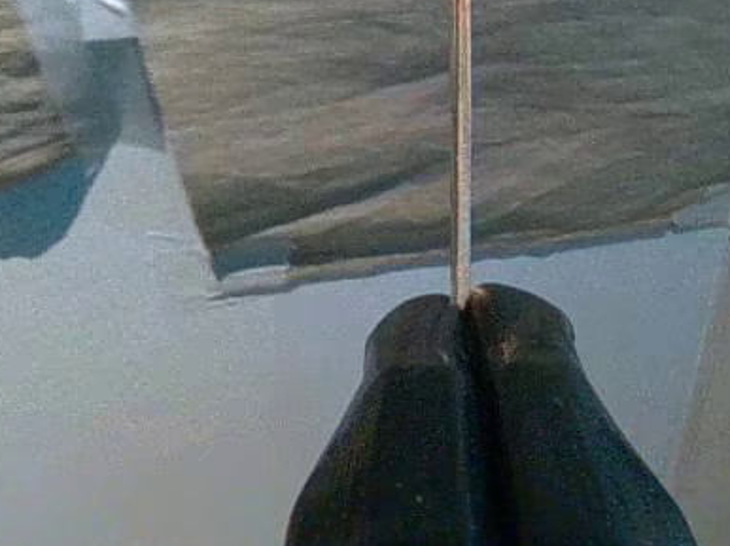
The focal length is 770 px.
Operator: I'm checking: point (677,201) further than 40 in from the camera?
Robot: no
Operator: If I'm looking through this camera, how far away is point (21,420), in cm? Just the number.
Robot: 46.8
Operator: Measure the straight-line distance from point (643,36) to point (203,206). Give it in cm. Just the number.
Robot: 22.8
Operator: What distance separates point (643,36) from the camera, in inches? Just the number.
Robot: 14.1
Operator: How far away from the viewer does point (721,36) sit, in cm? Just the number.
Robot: 36.3
